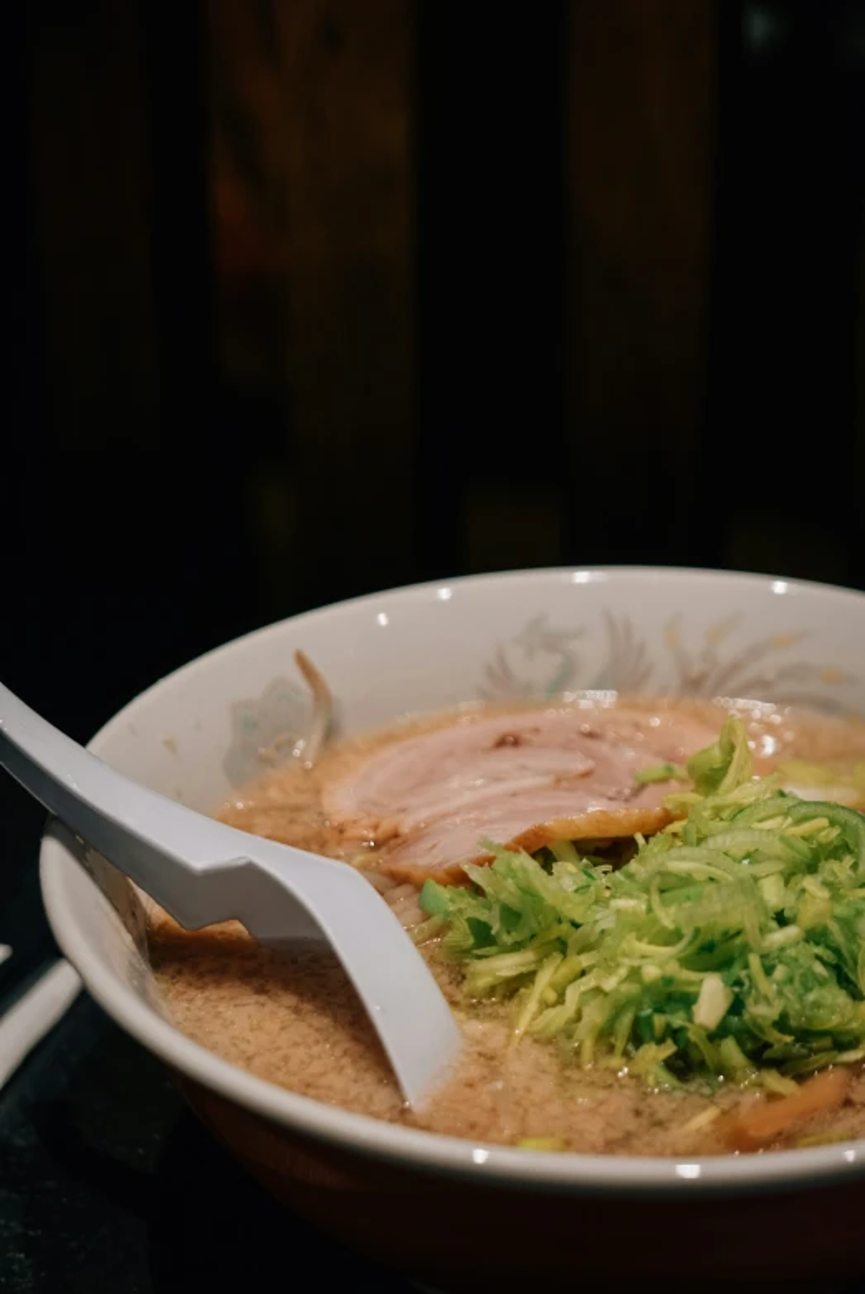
Can you estimate how long the sliced pork seen at (508, 786) is? (Unit: cm) Tell me briefly.
About 8.5 centimeters, I think.
distance camera the sliced pork seen at (508, 786)
(Unit: cm) Tell me briefly.
Maybe 41.8 centimeters.
